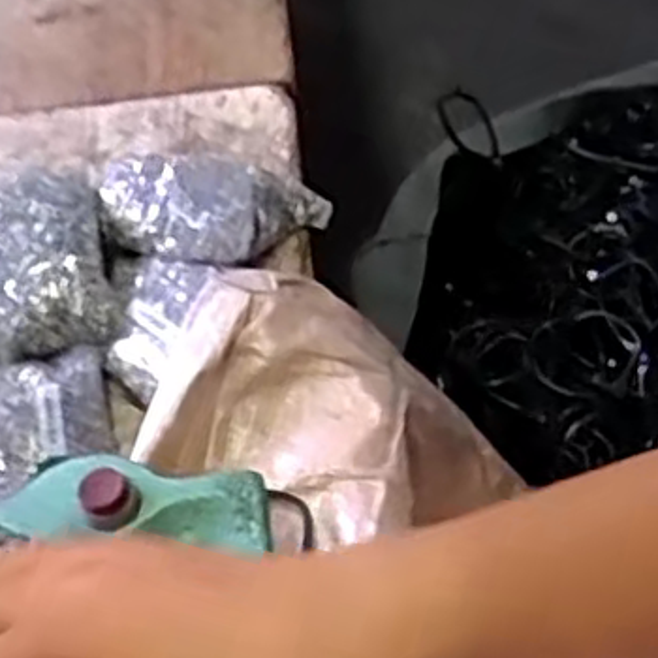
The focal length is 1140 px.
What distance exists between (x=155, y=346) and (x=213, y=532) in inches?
7.03

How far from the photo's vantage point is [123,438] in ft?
2.07

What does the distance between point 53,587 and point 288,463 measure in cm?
26.0

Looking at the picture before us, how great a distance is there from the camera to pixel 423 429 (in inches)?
24.88

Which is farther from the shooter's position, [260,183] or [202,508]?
[260,183]

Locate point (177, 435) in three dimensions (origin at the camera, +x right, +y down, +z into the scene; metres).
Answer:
(-0.077, 0.054, 0.580)

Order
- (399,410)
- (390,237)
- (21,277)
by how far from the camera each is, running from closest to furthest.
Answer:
(399,410) < (21,277) < (390,237)

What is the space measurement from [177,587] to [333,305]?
34.4 centimetres

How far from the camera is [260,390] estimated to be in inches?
23.77

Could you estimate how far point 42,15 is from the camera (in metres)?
1.09

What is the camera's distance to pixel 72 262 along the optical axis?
670mm

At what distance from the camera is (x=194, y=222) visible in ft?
2.27

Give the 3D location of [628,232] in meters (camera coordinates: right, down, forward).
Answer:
(0.263, -0.085, 0.987)

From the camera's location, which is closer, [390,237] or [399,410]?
[399,410]

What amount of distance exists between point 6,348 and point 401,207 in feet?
1.83

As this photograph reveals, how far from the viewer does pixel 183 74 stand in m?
0.98

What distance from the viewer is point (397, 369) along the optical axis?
2.074 feet

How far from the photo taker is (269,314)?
0.61 m

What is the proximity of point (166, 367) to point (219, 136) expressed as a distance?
303mm

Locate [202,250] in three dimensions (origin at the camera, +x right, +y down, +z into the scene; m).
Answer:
(-0.075, -0.046, 0.685)

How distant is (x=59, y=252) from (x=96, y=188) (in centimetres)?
7.0

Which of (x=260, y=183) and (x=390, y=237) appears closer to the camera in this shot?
(x=260, y=183)

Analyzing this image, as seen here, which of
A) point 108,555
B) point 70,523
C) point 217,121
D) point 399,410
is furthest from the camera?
point 217,121
